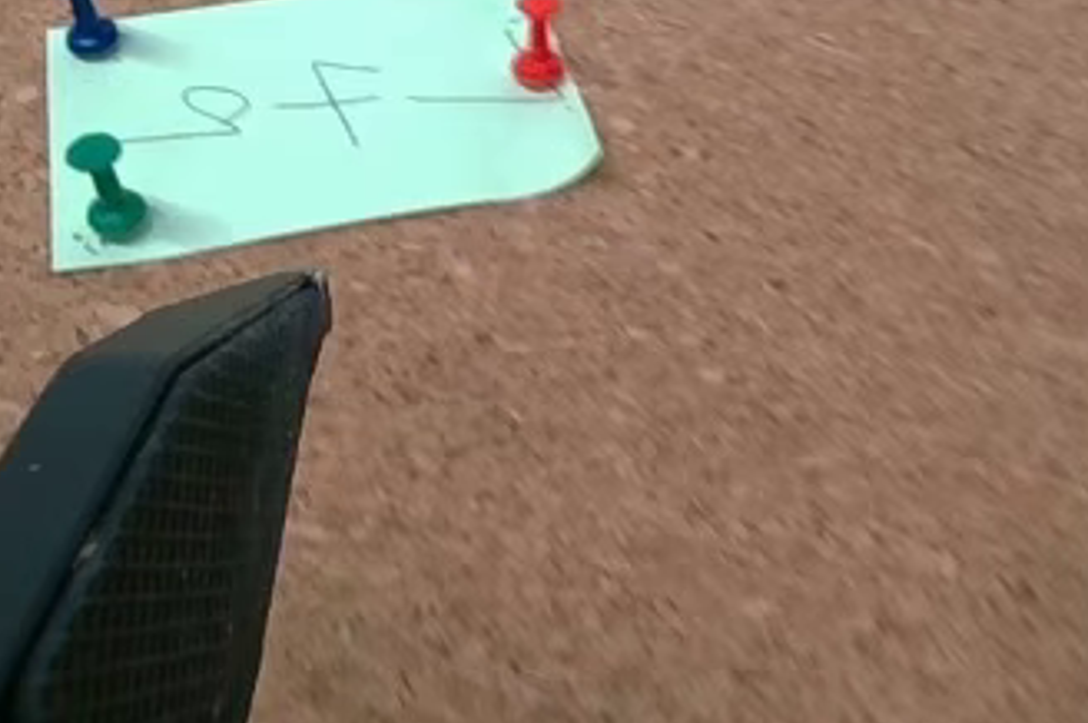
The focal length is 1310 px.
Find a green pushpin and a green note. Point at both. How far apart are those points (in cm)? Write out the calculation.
Green pushpin: at (121, 210), depth ≈ 17.1 cm
Green note: at (330, 107), depth ≈ 19.3 cm
Difference across the image ≈ 2.7 cm
Depth difference = 19.3 − 17.1 = 2.2 cm
Total distance = √(difference across the image² + depth difference²) = √(2.7² + 2.2²) = 3.5 cm
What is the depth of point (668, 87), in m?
0.20
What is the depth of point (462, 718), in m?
0.13
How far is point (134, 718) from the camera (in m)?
0.07
